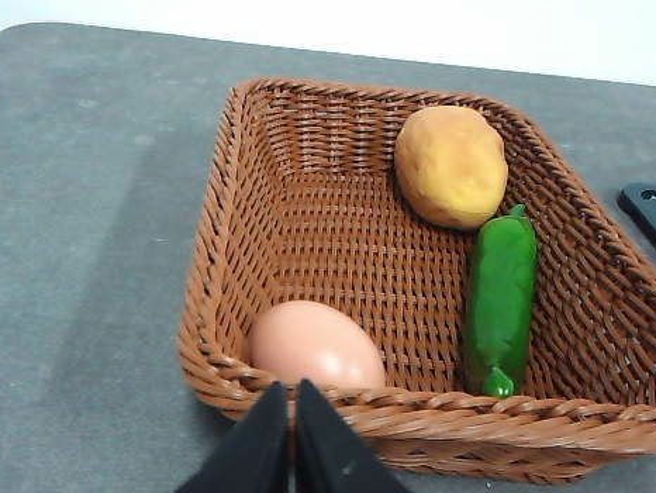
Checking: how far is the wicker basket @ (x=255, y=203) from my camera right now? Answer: 0.337 m.
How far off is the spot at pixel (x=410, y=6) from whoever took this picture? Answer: 0.685 m.
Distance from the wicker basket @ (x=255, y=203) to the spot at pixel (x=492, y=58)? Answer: 0.481 m.
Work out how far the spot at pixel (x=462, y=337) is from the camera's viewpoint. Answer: 0.311 m.
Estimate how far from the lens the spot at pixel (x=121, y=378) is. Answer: 0.271 m.
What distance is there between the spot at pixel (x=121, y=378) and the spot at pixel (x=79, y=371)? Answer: 0.019 m.
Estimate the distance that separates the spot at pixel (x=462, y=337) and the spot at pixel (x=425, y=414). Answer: 0.117 m.
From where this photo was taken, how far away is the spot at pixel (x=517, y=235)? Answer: 0.331 m.
